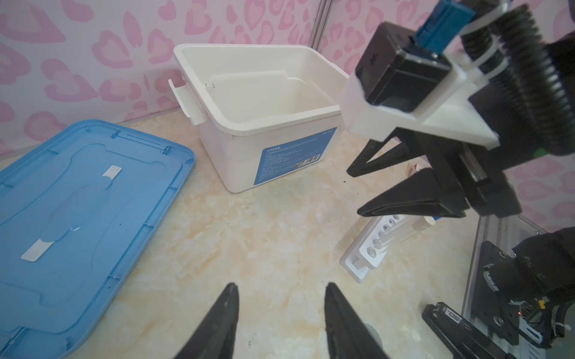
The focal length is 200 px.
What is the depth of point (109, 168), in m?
0.363
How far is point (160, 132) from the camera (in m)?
0.450
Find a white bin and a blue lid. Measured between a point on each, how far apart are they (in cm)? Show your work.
White bin: pixel (258, 95), depth ≈ 50.4 cm
Blue lid: pixel (94, 212), depth ≈ 31.3 cm
Gap in the image plane ≈ 34.1 cm
Depth gap = 50.4 - 31.3 = 19.1 cm
Straight-line distance = √(gap in the image plane² + depth gap²) = √(34.1² + 19.1²) = 39.1 cm
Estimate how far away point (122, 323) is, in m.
0.249
